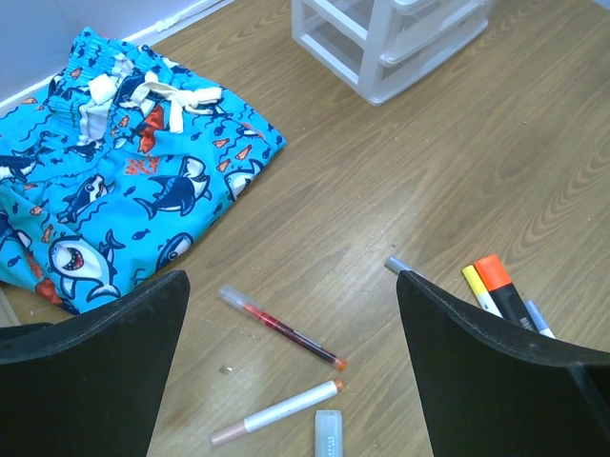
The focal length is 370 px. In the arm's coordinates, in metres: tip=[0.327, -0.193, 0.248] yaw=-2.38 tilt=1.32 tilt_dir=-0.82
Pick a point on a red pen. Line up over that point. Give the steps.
Red pen: at (232, 295)
Spot straight below the gripper: (294, 355)
Gap right in the image ≈ -0.063 m
Gap up in the image ≈ 0.056 m
Image right, in the arm's axes = (cos(yaw), sin(yaw)) = (cos(-2.38), sin(-2.38)) = (-0.724, -0.690)
Image up, in the arm's axes = (-sin(yaw), cos(yaw)) = (0.690, -0.724)
Move = gap right × image right + gap up × image up = -0.063 × (-0.724, -0.690) + 0.056 × (0.690, -0.724) = (0.084, 0.003) m
Goal = tip + move = (0.327, -0.193) + (0.084, 0.003) = (0.411, -0.190) m
Distance to move = √(0.084² + 0.003²) = 0.084 m
Already lined up (within 0.02 m)? 0.084 ≥ 0.02, so no
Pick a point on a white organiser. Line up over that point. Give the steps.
White organiser: at (379, 45)
Spot straight below the gripper: (294, 355)
Gap right in the image ≈ 0.088 m
Gap up in the image ≈ 0.308 m
Image right, in the arm's axes = (cos(yaw), sin(yaw)) = (cos(-2.38), sin(-2.38)) = (-0.724, -0.690)
Image up, in the arm's axes = (-sin(yaw), cos(yaw)) = (0.690, -0.724)
Move = gap right × image right + gap up × image up = 0.088 × (-0.724, -0.690) + 0.308 × (0.690, -0.724) = (0.149, -0.284) m
Goal = tip + move = (0.327, -0.193) + (0.149, -0.284) = (0.476, -0.477) m
Distance to move = √(0.149² + (-0.284)²) = 0.321 m
Already lined up (within 0.02 m)? 0.321 ≥ 0.02, so no
